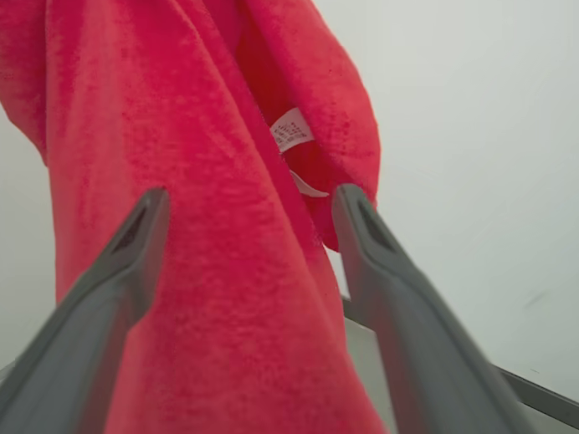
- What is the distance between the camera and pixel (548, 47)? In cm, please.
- around 44.2 centimetres
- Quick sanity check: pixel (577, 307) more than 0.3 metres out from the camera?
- yes
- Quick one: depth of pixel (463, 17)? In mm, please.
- around 477 millimetres
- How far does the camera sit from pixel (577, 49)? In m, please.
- around 0.428 metres
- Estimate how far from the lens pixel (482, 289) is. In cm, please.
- around 61.4 centimetres
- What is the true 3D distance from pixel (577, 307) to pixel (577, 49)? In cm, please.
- around 30.3 centimetres
